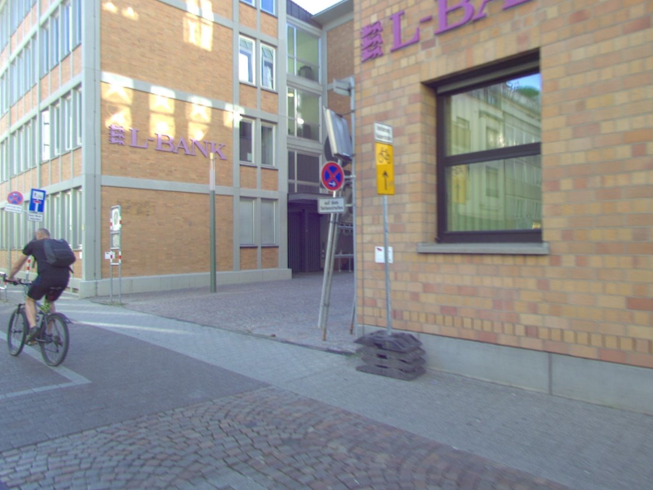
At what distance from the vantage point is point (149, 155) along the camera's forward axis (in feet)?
52.1

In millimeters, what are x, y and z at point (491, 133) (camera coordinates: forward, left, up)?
(5808, -2101, 1373)

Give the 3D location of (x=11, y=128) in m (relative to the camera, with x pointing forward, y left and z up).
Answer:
(21.66, 14.59, 5.26)

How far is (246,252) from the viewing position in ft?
61.2

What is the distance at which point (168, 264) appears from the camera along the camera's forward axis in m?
16.3

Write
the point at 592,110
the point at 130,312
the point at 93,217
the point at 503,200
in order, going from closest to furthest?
the point at 592,110 < the point at 503,200 < the point at 130,312 < the point at 93,217

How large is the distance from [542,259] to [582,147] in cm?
115

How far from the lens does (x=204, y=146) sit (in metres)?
17.3

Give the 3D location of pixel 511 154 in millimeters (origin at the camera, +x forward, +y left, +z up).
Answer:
(5390, -2186, 1034)

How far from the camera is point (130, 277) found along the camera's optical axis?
15398 millimetres

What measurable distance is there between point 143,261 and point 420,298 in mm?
12280

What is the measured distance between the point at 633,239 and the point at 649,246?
0.50ft

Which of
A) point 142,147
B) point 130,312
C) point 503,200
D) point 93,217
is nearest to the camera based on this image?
point 503,200

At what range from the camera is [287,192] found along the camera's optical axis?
20106 millimetres

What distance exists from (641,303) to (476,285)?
163 centimetres

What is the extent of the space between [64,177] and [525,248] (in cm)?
1598

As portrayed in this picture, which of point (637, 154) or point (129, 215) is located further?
point (129, 215)

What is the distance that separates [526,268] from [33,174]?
19844 millimetres

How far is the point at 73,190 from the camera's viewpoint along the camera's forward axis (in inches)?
598

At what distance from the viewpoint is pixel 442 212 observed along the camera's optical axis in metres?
5.98

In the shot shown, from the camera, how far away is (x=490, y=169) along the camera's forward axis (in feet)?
18.9

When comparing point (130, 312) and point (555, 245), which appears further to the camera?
point (130, 312)

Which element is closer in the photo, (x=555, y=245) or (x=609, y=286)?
(x=609, y=286)
